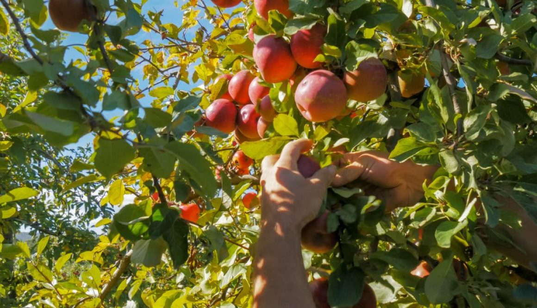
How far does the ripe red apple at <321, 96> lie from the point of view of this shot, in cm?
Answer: 103 cm
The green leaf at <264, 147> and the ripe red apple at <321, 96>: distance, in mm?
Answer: 143 mm
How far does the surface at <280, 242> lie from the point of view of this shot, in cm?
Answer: 100 cm
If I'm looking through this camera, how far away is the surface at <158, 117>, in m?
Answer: 0.82 m
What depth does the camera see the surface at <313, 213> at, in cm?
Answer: 101 cm
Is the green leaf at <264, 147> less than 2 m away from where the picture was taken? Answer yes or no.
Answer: Yes
